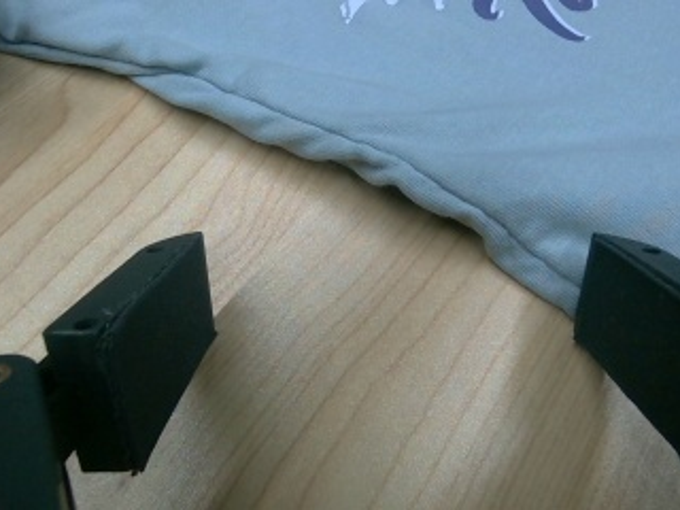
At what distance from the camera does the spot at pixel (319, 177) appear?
0.121 meters.
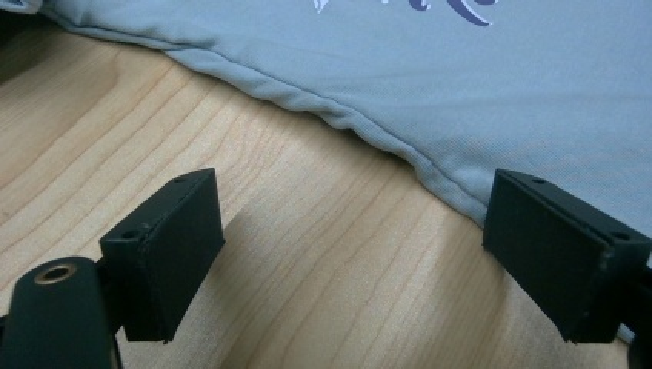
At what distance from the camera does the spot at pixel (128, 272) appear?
0.061 meters.
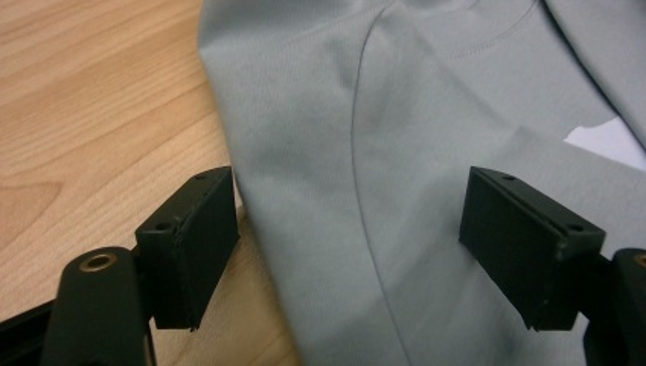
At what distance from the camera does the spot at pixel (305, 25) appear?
0.111 meters.
